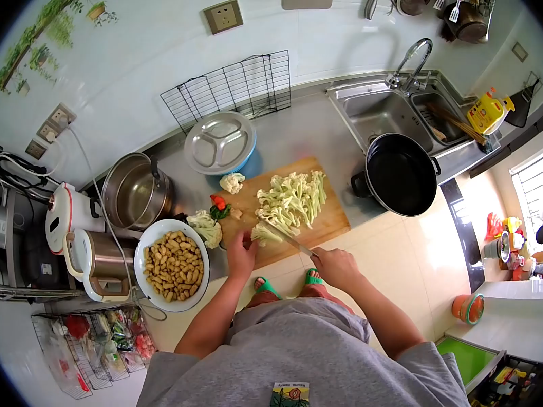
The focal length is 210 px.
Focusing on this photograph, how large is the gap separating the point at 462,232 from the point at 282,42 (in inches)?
72.41

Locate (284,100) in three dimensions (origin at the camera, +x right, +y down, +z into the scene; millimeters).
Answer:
(44, -370, 684)

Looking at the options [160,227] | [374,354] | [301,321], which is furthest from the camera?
[160,227]

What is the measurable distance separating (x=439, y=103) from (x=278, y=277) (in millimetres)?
1412

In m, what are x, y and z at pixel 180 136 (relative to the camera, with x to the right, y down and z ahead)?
(-0.354, -0.258, 0.725)

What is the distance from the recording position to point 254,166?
709mm

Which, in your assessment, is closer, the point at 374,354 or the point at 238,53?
the point at 374,354

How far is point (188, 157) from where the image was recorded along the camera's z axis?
1.928 ft

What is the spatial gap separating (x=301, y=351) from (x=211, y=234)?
0.40 m

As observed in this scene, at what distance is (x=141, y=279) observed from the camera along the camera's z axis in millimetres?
530

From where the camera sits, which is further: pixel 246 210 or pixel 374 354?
pixel 246 210

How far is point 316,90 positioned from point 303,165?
0.37 metres

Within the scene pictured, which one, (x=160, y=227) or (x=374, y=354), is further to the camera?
(x=160, y=227)

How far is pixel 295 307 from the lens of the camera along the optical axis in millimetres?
404

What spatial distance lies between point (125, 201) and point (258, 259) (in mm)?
523

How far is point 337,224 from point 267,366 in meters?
0.45

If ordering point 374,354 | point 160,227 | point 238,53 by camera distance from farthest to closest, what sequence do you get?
point 160,227, point 238,53, point 374,354

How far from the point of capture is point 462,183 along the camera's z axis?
53.83 inches

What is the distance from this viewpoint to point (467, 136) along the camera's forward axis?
2.143 feet

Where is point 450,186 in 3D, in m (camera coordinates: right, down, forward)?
(1.541, -0.154, 1.307)

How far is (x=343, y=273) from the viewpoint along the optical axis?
0.39m

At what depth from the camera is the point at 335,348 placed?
225 millimetres

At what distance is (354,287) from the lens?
36.1 centimetres
